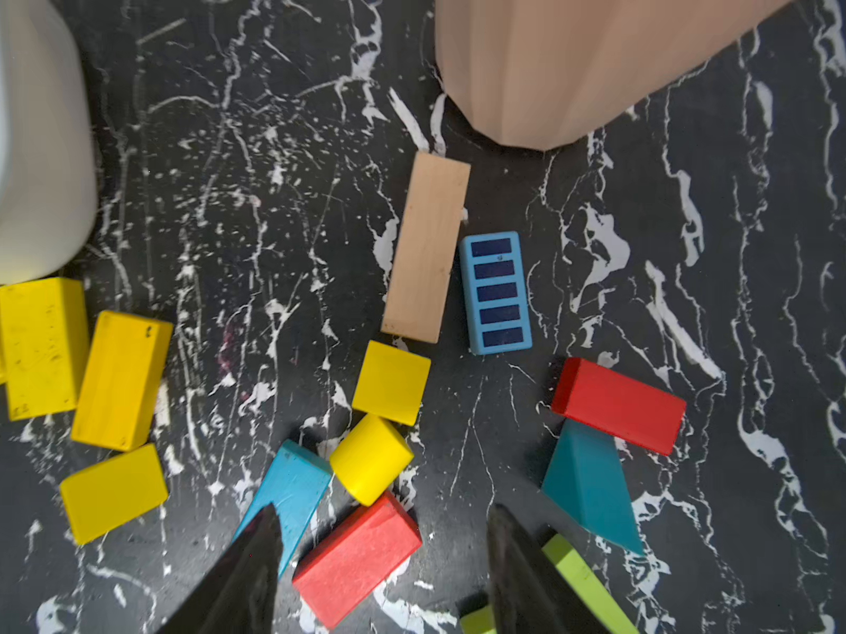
- Wrist camera up/down from the gripper axis toward the white plastic tub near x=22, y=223: up
- gripper-frame in-plane fingertip move to the short yellow block near x=131, y=339: left by 12cm, up by 0cm
- the white plastic tub L-R distance from jaws: left by 15cm
- the small rounded yellow wooden block near x=371, y=456 distance from fingertips: 7cm
- the small blue block near x=586, y=485 left or right of hand: right
- forward distance from the fingertips along the approach axis to the short yellow block near x=131, y=339: 9cm
- the white plastic tub forward separation from the fingertips along the approach axis: 8cm
